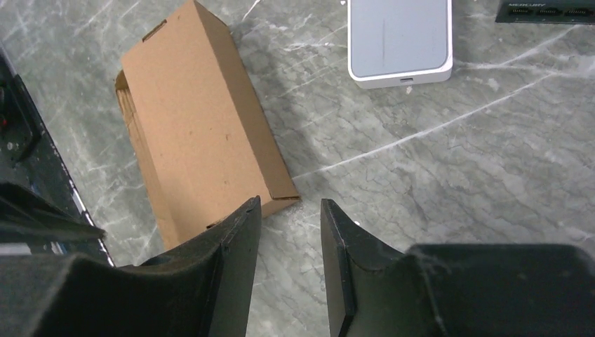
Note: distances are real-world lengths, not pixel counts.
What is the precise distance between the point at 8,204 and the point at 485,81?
34.1 centimetres

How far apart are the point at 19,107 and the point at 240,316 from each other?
0.50 metres

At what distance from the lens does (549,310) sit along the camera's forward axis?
0.03 meters

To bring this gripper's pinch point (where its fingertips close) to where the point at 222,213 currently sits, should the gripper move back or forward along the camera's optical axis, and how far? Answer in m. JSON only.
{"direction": "forward", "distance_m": 0.075}

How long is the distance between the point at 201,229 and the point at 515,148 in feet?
0.75

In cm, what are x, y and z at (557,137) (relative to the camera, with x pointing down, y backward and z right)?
(-1.8, -19.0, 16.1)

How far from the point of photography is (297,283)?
10.02 inches

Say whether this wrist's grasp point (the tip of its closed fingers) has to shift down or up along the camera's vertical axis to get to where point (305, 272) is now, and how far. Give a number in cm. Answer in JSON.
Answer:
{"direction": "down", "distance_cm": 6.9}

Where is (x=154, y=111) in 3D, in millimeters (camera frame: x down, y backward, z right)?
(-46, -256, -126)

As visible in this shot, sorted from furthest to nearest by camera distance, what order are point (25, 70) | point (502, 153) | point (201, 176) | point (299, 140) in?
point (25, 70) → point (299, 140) → point (201, 176) → point (502, 153)

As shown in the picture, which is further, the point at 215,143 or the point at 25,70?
the point at 25,70

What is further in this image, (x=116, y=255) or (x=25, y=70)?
(x=25, y=70)

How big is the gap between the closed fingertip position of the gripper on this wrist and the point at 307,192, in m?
0.10

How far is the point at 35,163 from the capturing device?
0.41 metres

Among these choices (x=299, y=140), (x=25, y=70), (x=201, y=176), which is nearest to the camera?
(x=201, y=176)

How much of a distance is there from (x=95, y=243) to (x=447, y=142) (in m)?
0.39

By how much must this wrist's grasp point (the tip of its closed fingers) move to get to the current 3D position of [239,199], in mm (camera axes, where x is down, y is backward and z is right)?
(5, -70, -40)

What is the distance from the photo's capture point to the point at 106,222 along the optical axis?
1.149 feet

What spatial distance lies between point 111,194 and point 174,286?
0.36 meters

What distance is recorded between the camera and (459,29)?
8.43 inches

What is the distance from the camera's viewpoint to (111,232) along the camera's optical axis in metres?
0.35

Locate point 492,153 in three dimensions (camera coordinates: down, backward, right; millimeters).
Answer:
(-9, -203, 127)

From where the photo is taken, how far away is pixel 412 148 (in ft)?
0.73

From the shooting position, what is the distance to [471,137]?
0.21 m

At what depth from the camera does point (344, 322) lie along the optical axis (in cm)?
6.9

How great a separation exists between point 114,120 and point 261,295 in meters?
0.26

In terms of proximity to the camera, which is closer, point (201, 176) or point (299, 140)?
point (201, 176)
